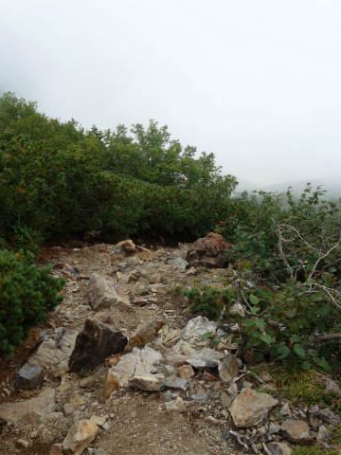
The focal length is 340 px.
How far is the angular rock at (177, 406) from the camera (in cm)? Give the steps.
Opposite edges: (164, 405), (186, 405)
True size ≈ 17.9 cm
Apparent size = 186 - 164 = 22 px
Depth = focal length × true size / apparent size = 340 × 17.9 / 22 = 276.6 cm
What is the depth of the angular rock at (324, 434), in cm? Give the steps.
Opposite edges: (325, 425), (319, 443)
True size ≈ 13.2 cm
Apparent size = √((325 - 319)² + (443 - 425)²) = 19 px
Depth = focal length × true size / apparent size = 340 × 13.2 / 19 = 236.2 cm
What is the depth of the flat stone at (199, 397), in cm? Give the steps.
Opposite edges: (190, 398), (207, 395)
True size ≈ 15.3 cm
Apparent size = √((207 - 190)² + (398 - 395)²) = 17 px
Depth = focal length × true size / apparent size = 340 × 15.3 / 17 = 306.0 cm
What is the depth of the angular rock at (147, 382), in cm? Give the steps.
Opposite edges: (129, 384), (165, 381)
True size ≈ 32.4 cm
Apparent size = √((165 - 129)² + (384 - 381)²) = 36 px
Depth = focal length × true size / apparent size = 340 × 32.4 / 36 = 306.0 cm
